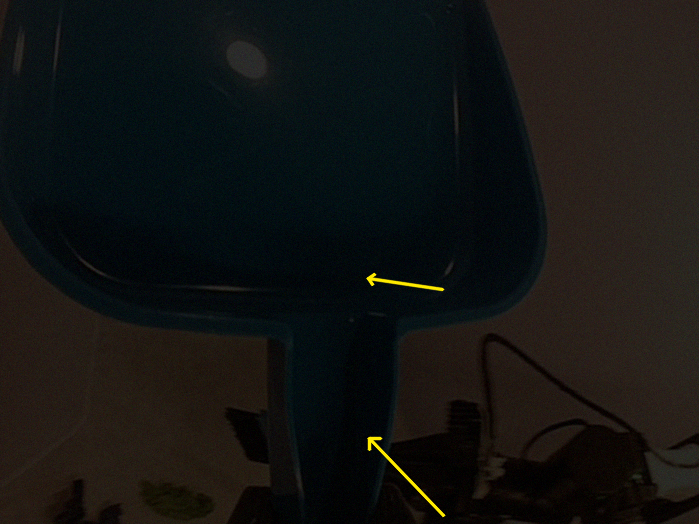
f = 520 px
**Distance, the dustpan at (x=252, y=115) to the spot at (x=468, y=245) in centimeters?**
6.1 cm

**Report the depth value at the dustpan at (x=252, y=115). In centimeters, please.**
10.4 cm

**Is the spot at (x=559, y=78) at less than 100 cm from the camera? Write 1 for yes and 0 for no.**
1

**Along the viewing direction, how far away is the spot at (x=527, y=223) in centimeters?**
11.7 cm

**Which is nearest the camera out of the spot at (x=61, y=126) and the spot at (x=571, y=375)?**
The spot at (x=61, y=126)

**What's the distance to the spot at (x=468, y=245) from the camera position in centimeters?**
12.8 cm

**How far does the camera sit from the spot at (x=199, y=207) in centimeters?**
9.6 cm

